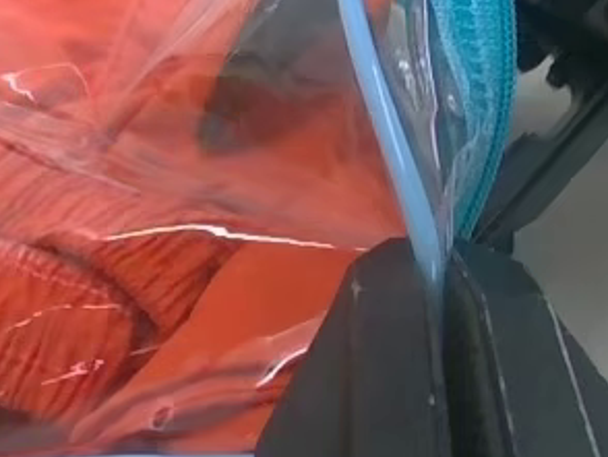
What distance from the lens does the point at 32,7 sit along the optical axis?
18.0 cm

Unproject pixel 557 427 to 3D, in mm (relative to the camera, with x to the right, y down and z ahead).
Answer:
(20, 16, 63)

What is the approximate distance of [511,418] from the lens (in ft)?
0.208

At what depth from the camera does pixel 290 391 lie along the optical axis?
0.223ft

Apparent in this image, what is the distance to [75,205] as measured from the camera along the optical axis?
0.144 m

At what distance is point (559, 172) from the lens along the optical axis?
0.167m

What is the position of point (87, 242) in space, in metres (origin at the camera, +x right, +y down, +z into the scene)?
(-0.035, 0.002, 0.138)

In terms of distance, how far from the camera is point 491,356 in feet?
0.227

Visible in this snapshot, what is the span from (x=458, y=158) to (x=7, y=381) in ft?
0.252

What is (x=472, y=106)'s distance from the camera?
0.107 m

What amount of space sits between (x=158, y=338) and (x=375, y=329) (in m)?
0.065

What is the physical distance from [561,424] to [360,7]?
0.068m

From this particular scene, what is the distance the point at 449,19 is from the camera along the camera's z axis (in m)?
0.109

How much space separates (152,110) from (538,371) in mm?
107

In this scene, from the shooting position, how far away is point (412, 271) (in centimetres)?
8.1

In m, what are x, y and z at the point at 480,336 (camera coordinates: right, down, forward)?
(0.016, 0.010, 0.072)
